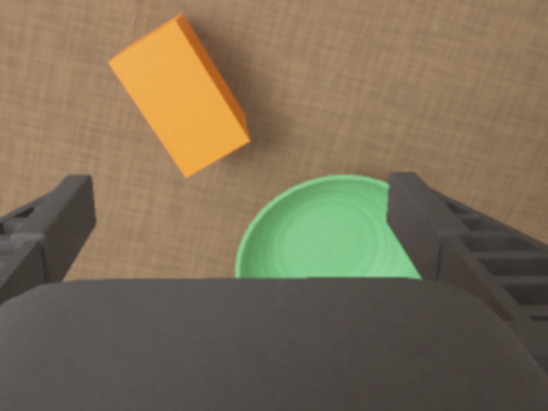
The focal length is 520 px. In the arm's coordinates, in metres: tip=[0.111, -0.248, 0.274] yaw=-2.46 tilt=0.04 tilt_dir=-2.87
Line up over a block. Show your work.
Block: pixel (182, 95)
Where the gripper would land: (225, 53)
Gap right in the picture ~ -0.027 m
Gap up in the picture ~ -0.016 m
Picture right, in the arm's axes = (cos(yaw), sin(yaw)) = (cos(-2.46), sin(-2.46)) = (-0.777, -0.630)
Picture up, in the arm's axes = (-sin(yaw), cos(yaw)) = (0.630, -0.777)
Move = gap right * picture right + gap up * picture up = -0.027 * (-0.777, -0.630) + (-0.016) * (0.630, -0.777) = (0.011, 0.029) m
Goal = tip + move = (0.111, -0.248) + (0.011, 0.029) = (0.122, -0.219) m
Length of the move = sqrt(0.011**2 + 0.029**2) = 0.031 m
Lined up to begin with (within 0.02 m)? 0.031 >= 0.02, so no
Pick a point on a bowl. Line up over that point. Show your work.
Bowl: pixel (324, 233)
Where the gripper would land: (225, 53)
Gap right in the picture ~ 0.078 m
Gap up in the picture ~ -0.145 m
Picture right, in the arm's axes = (cos(yaw), sin(yaw)) = (cos(-2.46), sin(-2.46)) = (-0.777, -0.630)
Picture up, in the arm's axes = (-sin(yaw), cos(yaw)) = (0.630, -0.777)
Move = gap right * picture right + gap up * picture up = 0.078 * (-0.777, -0.630) + (-0.145) * (0.630, -0.777) = (-0.152, 0.064) m
Goal = tip + move = (0.111, -0.248) + (-0.152, 0.064) = (-0.041, -0.184) m
Length of the move = sqrt((-0.152)**2 + 0.064**2) = 0.165 m
Lined up to begin with (within 0.02 m)? 0.165 >= 0.02, so no
